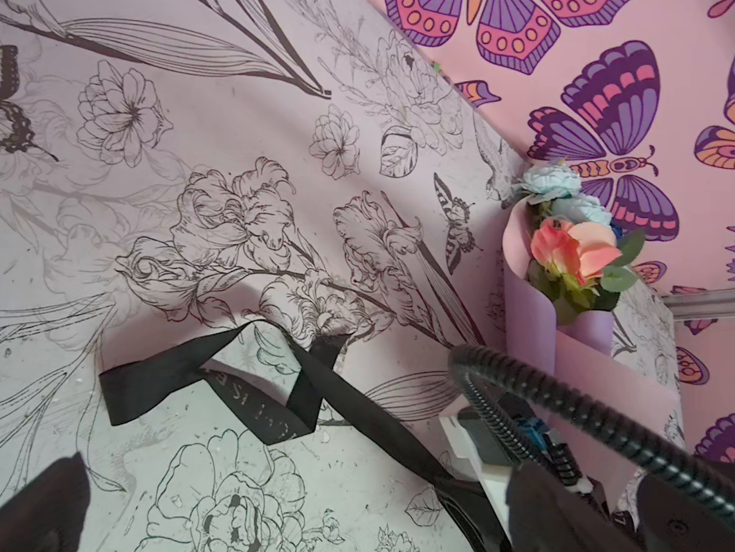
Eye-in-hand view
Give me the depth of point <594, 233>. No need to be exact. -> About 0.49 metres
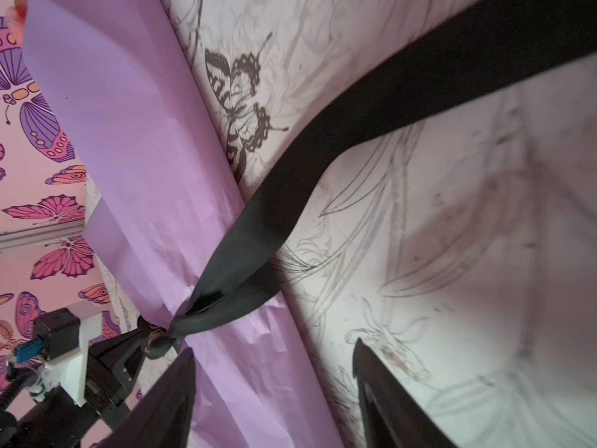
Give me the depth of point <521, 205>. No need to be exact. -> About 0.08 metres
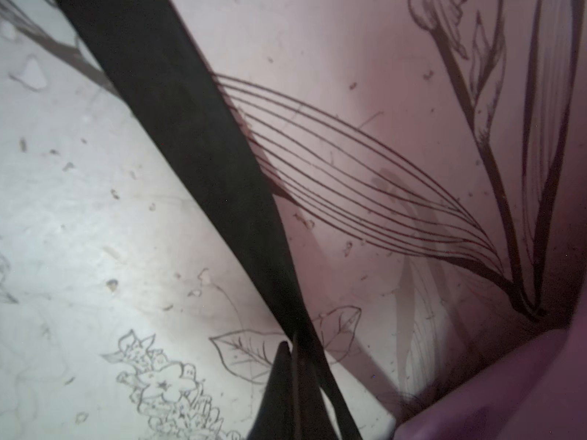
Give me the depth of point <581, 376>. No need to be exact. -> About 0.08 metres
